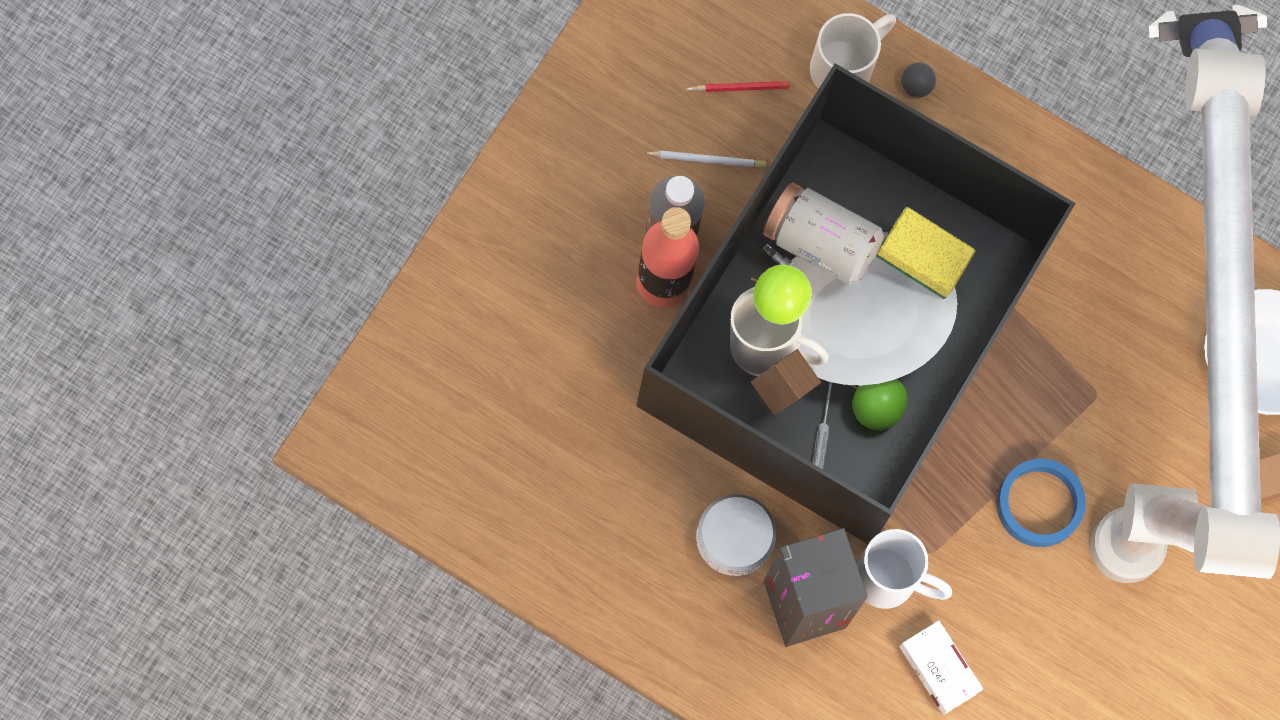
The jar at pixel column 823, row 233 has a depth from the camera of 11.1 feet.
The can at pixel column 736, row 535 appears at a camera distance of 11.1 feet.
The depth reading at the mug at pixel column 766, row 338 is 11.3 feet.
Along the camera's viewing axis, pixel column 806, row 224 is 11.1 feet out.
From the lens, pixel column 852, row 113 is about 11.4 feet away.
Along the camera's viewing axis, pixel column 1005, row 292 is 11.5 feet out.
